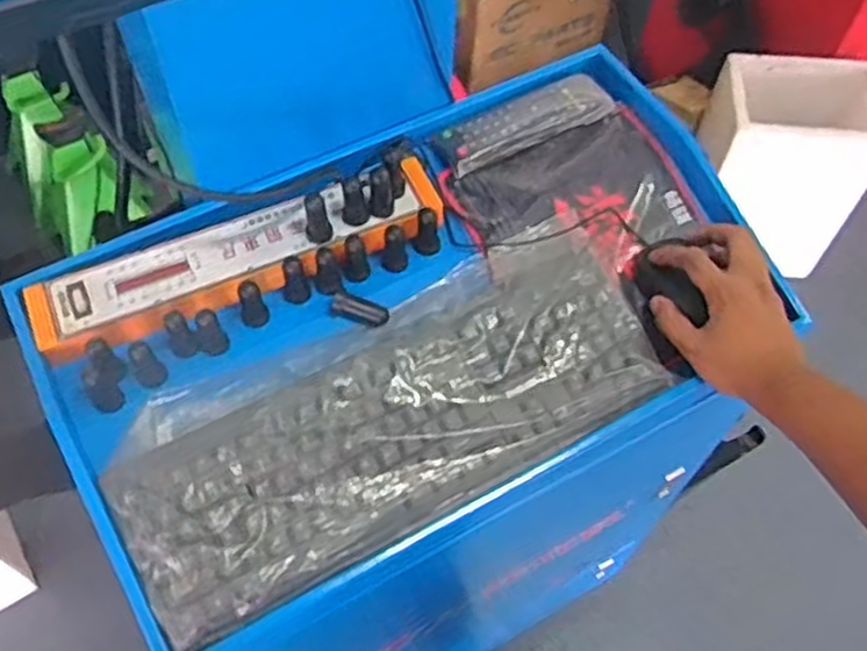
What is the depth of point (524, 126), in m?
0.779
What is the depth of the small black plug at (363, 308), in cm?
69.3
